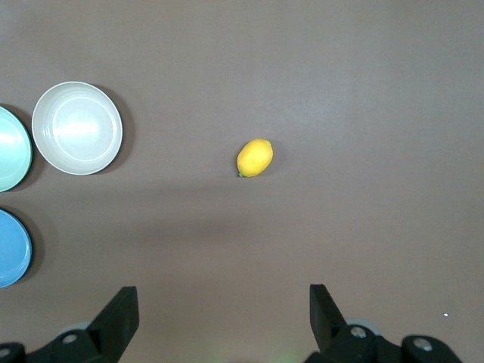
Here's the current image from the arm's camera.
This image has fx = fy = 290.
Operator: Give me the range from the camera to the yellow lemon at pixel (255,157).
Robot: 58.6 cm
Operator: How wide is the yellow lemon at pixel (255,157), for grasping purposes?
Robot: 7.3 cm
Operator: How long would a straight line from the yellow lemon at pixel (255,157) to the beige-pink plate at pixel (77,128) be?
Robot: 40.1 cm
